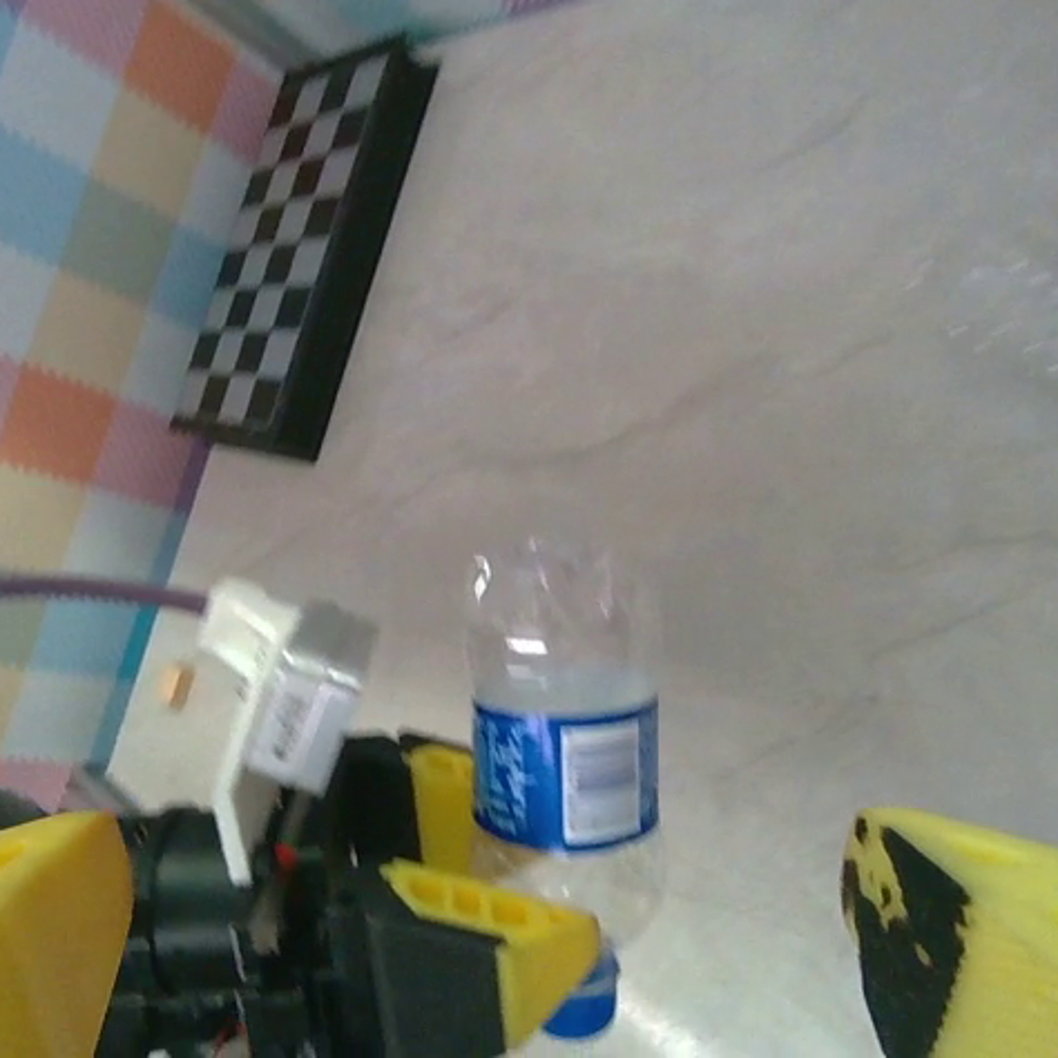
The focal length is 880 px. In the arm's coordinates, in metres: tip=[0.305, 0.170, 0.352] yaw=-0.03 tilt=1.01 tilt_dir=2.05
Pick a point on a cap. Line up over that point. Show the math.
Cap: pixel (585, 1012)
Spot straight below the gripper: (1017, 857)
Error right in the image ≈ -0.104 m
Error up in the image ≈ -0.043 m
Image right, in the arm's axes = (cos(yaw), sin(yaw)) = (cos(-0.03), sin(-0.03)) = (1.000, -0.030)
Image up, in the arm's axes = (-sin(yaw), cos(yaw)) = (0.030, 1.000)
Move = error right · image right + error up · image up = -0.104 · (1.000, -0.030) + (-0.043) · (0.030, 1.000) = (-0.105, -0.040) m
Goal = tip + move = (0.305, 0.170) + (-0.105, -0.040) = (0.200, 0.130) m
Length of the move = √((-0.105)² + (-0.040)²) = 0.112 m
Lined up before the move (within 0.02 m)? 0.112 ≥ 0.02, so no
